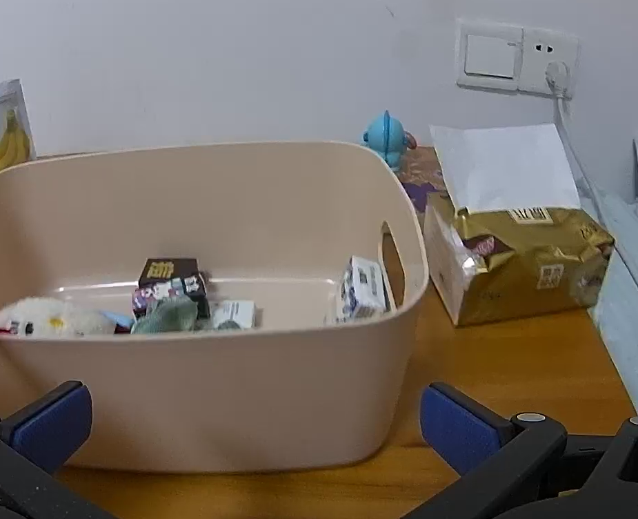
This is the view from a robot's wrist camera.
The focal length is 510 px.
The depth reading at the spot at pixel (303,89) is 64 cm.
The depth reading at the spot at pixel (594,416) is 30 cm.
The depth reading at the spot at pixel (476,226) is 36 cm.
